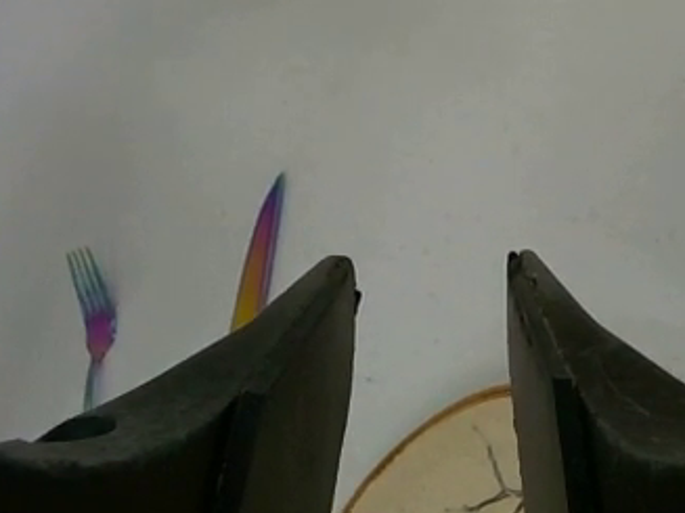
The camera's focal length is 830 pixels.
Would the hand remain short of the fork following a 7 centimetres forward move along its axis? Answer: yes
to reach the fork do the jaws go right? Answer: no
